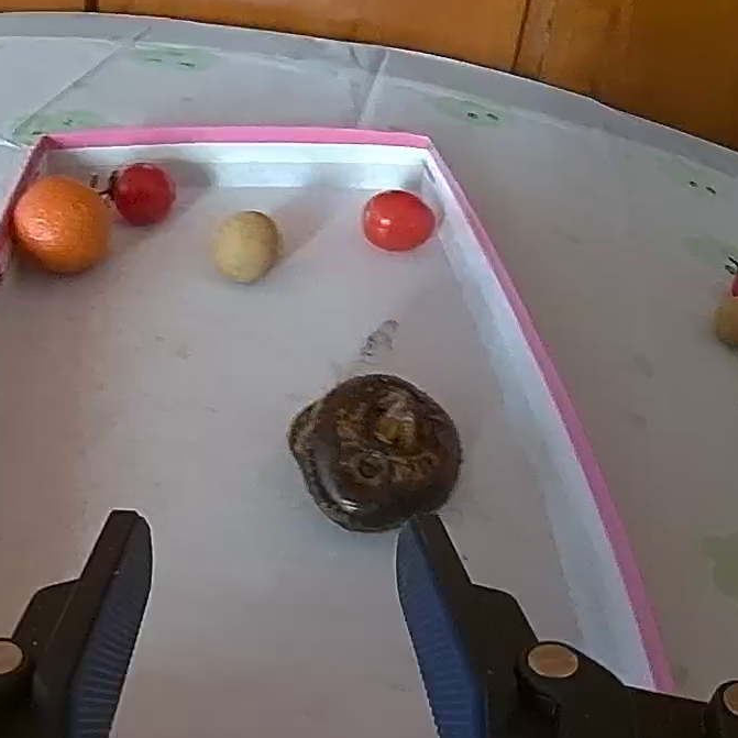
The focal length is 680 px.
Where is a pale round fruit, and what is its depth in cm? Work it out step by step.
Location: (245, 245)
Endpoints: (246, 210), (246, 284)
Span in the image = 284 - 210 = 74 px
Physical span ≈ 2.8 cm
Distance = focal length * physical span / span in the image = 680 * 2.8 / 74 = 25.7 cm
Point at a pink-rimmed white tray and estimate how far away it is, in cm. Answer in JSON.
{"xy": [529, 348], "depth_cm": 21.1}
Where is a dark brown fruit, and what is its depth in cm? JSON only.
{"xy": [375, 452], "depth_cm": 18.0}
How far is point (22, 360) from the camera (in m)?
0.23
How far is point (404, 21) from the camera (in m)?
0.48
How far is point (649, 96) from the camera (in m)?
0.46
